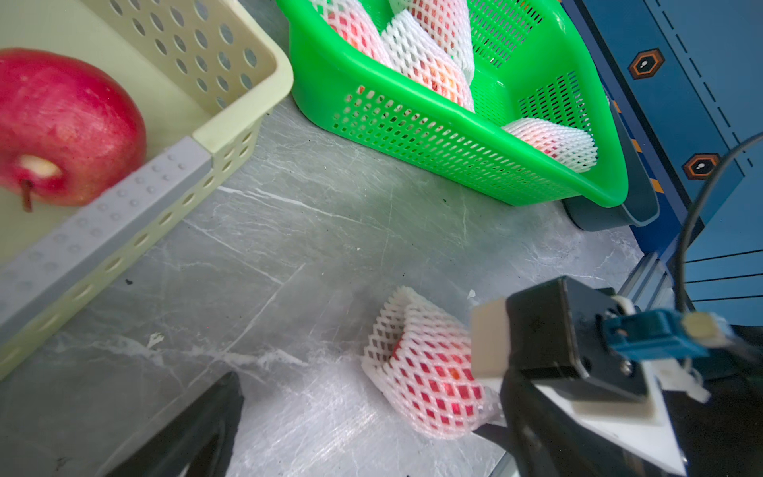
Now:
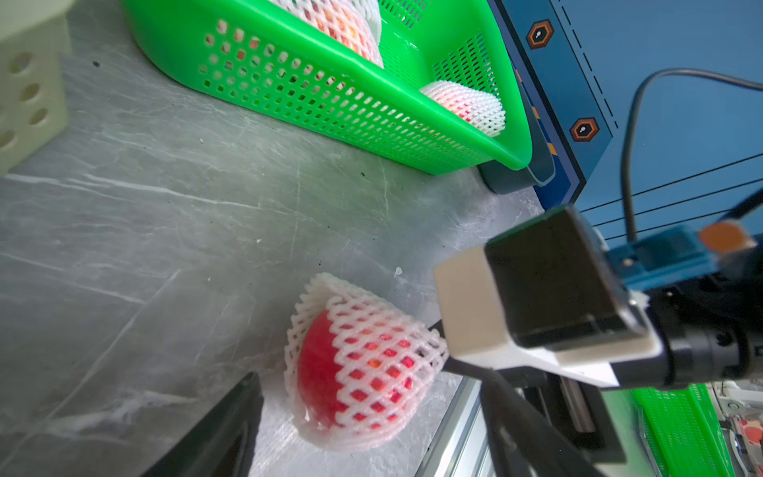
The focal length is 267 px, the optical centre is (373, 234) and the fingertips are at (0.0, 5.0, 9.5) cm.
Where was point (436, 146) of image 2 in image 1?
[519, 179]
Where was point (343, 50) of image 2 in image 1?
[446, 102]
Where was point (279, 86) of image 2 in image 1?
[389, 128]
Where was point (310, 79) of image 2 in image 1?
[415, 123]
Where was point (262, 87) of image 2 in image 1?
[375, 129]
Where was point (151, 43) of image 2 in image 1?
[303, 97]
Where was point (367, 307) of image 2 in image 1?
[436, 320]
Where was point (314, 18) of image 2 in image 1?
[421, 73]
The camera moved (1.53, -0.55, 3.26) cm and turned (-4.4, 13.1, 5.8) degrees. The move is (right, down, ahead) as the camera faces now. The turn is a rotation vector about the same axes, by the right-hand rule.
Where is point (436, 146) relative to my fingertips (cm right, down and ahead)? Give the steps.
Match in image 1: (519, 179)
Lens distortion: small
With the camera's turn undone = (519, 179) rotated by (4.4, -13.1, -5.8) degrees = (443, 152)
Parallax in x = 443 − 436 = 7 px, too small to triangulate
Depth by eye ≈ 24.4 cm
Right of the camera ≈ 5.7 cm
Down from the camera ≈ -7.5 cm
From the fingertips = (right, down, depth) − fingertips = (5.7, -7.5, 24.4) − (0.0, 5.0, 9.5) = (5.7, -12.5, 14.9) cm
Between the fingers? no
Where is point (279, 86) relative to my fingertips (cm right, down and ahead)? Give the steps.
Match in image 1: (389, 128)
Lens distortion: small
With the camera's turn undone = (389, 128) rotated by (4.4, -13.1, -5.8) degrees = (314, 103)
Parallax in x = 314 − 279 = 35 px
Pixels from centre = 314 − 373 = -59 px
Depth = (focal length × move right − pixels from centre × move ahead) / parallax = (267 × 1.53 − (-59) × 3.26) / 35 = (408.51 − (-192.34)) / 35 = 600.85 / 35 = 17.2 cm
Right of the camera ≈ -6.0 cm
Down from the camera ≈ -8.9 cm
From the fingertips = (right, down, depth) − fingertips = (-6.0, -8.9, 17.2) − (0.0, 5.0, 9.5) = (-6.0, -13.9, 7.7) cm
Between the fingers? no
